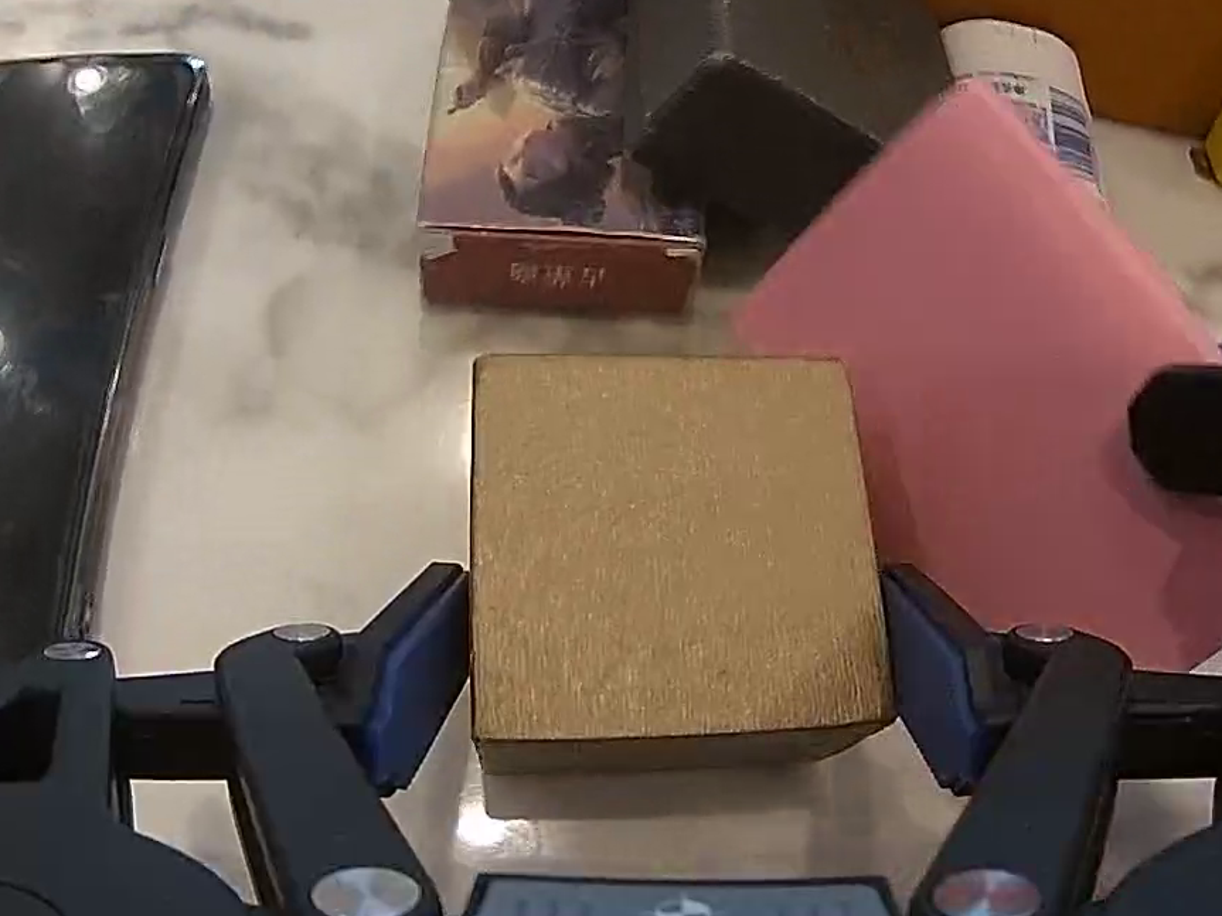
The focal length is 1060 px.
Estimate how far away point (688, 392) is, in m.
0.154
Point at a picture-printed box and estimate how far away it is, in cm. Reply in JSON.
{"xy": [541, 129], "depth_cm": 21.8}
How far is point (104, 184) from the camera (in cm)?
21.2
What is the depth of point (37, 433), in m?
0.178
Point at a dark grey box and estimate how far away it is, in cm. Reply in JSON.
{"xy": [761, 58], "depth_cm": 19.0}
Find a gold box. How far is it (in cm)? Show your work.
Location: (676, 554)
Edges: (469, 565), (877, 557)
Span in the image = sqrt((877 - 469)**2 + (565 - 557)**2) = 408 px
Real span ~ 5.6 cm
Distance = focal length * real span / span in the image = 1060 * 5.6 / 408 = 14.5 cm
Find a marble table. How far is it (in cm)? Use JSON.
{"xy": [279, 129], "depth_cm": 24.1}
